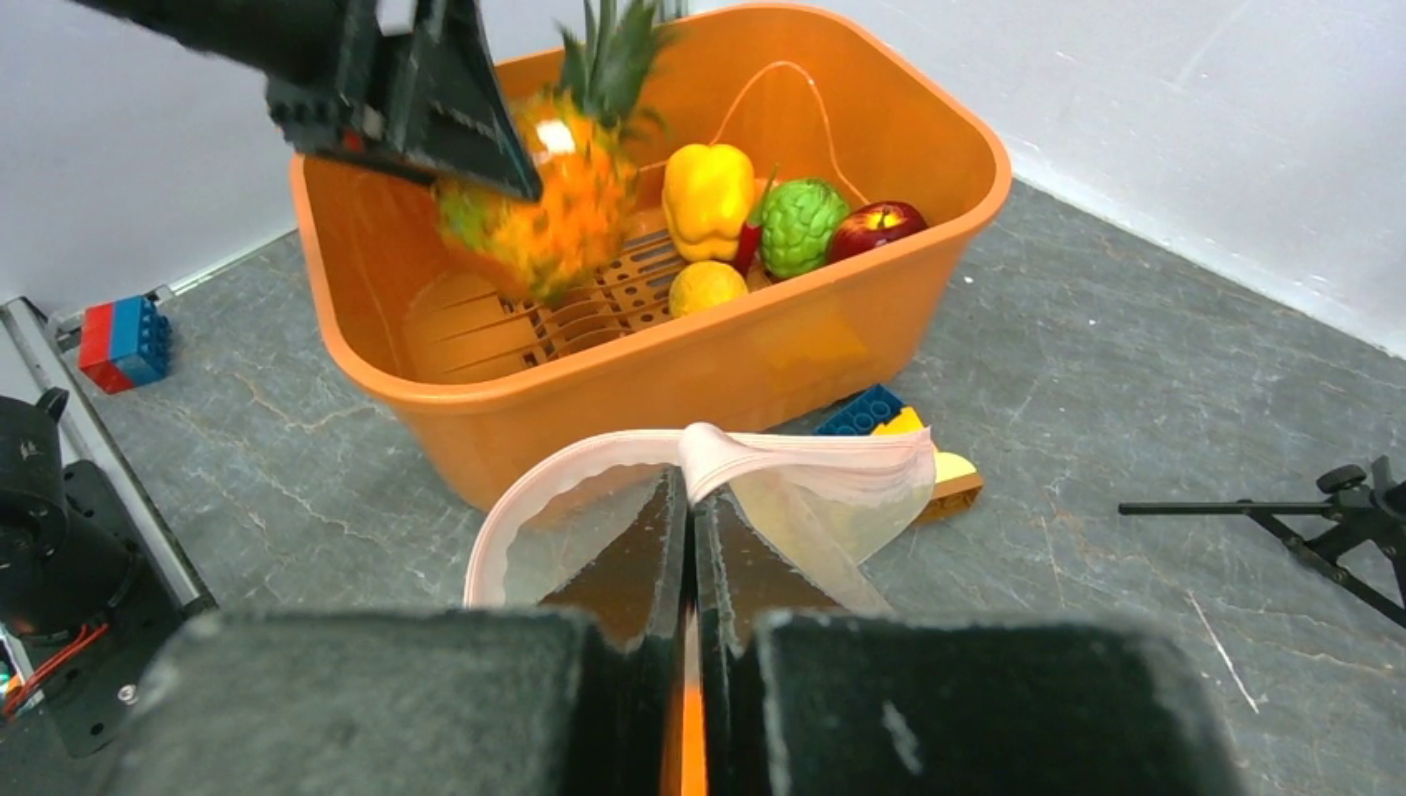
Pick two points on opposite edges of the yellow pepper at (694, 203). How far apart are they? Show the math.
Real size ~ 6.9 cm
Edges: (662, 203), (753, 203)
Apparent size = 753 - 662 = 91 px
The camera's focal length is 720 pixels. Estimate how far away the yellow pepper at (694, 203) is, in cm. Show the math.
Depth = focal length * real size / apparent size = 720 * 6.9 / 91 = 54.6 cm
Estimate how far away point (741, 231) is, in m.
0.523
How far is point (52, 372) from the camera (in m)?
0.533
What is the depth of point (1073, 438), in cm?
48.8
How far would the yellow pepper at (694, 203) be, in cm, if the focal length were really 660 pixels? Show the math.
Depth = focal length * real size / apparent size = 660 * 6.9 / 91 = 50.0 cm
